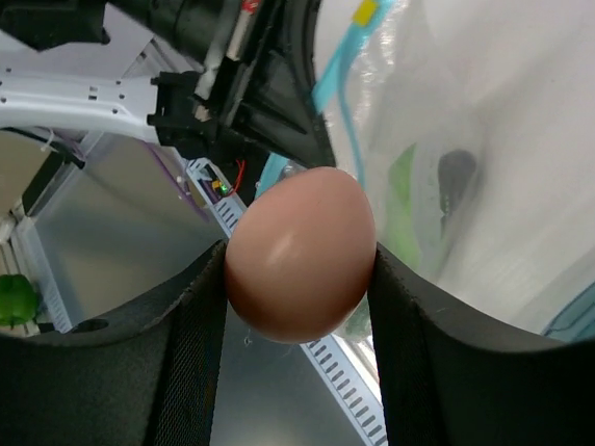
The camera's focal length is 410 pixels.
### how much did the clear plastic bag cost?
Can't tell from the photo.

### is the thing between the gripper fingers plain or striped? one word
Plain

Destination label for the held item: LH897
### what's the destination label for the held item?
The destination label is LH897.

### closer one? the point at x=295, y=183 / the point at x=535, y=88
point at x=295, y=183

### Looking at this photo, would you say the pink egg seen at x=300, y=252 is nearer to the camera than the point at x=152, y=397? (yes/no)
No

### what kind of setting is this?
It looks like an indoor robot workspace with a grey surface, metal rails and part of a robot arm in view.

